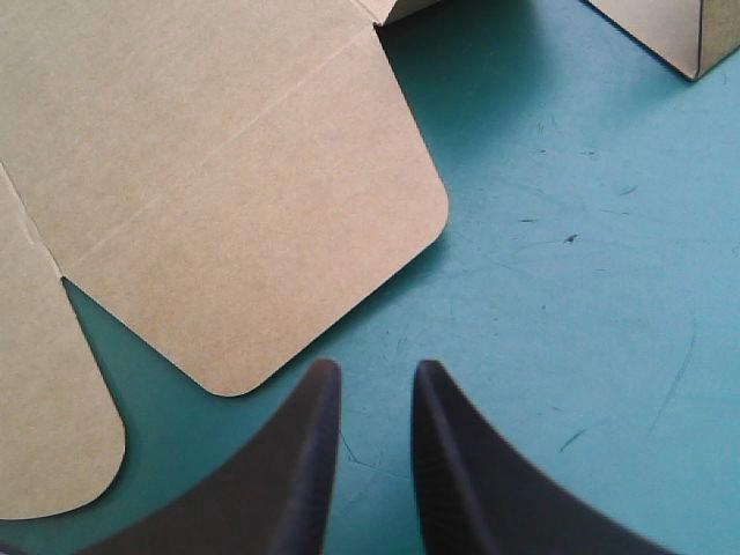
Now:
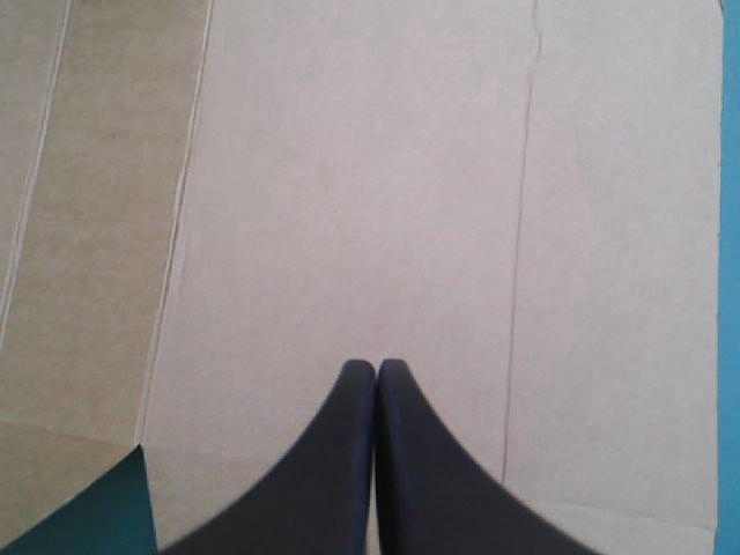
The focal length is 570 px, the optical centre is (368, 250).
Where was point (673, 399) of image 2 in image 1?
out of view
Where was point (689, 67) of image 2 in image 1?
out of view
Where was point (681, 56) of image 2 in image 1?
out of view
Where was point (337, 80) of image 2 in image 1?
out of view
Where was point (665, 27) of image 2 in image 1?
out of view
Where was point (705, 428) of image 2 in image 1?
out of view
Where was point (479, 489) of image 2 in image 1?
on the gripper
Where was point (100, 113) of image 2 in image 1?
out of view
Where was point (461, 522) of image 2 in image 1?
on the gripper
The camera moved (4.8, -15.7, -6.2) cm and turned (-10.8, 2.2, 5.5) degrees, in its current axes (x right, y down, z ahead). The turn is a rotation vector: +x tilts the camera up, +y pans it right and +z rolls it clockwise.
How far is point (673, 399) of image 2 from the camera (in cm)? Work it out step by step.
Same point in image 1: out of view, so can't triangulate
Depth ≈ 28.5 cm
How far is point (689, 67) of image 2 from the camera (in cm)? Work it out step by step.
Same point in image 1: out of view, so can't triangulate
Depth ≈ 31.4 cm
